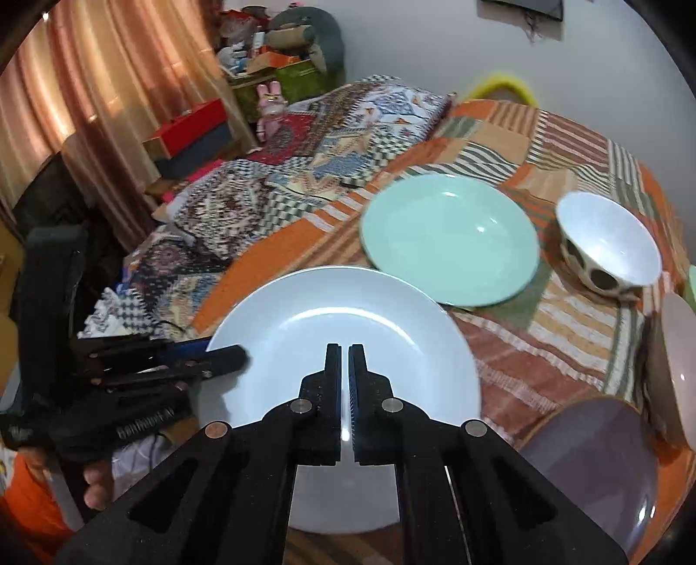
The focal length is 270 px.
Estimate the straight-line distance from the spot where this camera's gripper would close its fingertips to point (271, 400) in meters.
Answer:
0.08

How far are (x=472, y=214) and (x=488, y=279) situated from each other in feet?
0.31

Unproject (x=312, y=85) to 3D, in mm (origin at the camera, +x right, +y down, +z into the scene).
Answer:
(-152, -1112, 1156)

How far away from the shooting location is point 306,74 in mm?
1088

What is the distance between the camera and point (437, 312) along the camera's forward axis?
17.7 cm

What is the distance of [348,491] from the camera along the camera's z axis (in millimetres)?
130

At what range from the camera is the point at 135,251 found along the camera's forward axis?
652mm

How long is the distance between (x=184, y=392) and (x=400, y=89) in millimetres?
753

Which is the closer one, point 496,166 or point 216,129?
point 496,166

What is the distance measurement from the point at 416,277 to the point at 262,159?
655 mm

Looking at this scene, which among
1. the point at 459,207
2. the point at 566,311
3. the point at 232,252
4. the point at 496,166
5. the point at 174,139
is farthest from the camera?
the point at 174,139

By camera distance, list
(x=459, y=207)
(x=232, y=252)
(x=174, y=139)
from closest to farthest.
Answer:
(x=459, y=207) < (x=232, y=252) < (x=174, y=139)

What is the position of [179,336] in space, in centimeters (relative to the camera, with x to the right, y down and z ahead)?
(-29.2, 8.6, 41.9)

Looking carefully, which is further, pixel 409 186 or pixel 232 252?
pixel 232 252

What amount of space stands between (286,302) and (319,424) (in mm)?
136

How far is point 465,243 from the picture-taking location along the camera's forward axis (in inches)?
9.82

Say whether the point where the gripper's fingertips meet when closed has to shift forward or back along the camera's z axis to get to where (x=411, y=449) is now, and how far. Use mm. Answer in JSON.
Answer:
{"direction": "back", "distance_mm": 70}

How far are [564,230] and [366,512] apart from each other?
10.87 inches

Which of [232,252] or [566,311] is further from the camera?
[232,252]

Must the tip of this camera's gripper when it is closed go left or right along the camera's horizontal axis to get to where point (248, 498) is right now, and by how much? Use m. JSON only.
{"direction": "left", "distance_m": 0.021}

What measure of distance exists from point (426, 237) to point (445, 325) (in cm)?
12.1

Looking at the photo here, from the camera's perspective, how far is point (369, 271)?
0.649ft

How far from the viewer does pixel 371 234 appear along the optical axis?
10.24 inches

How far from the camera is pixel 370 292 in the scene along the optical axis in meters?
0.20

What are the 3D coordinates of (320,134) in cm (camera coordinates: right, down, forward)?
(-5.3, -41.3, 63.2)

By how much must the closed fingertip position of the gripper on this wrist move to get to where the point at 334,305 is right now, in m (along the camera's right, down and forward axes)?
(-0.006, -0.024, 0.075)

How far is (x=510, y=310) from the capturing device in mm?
191
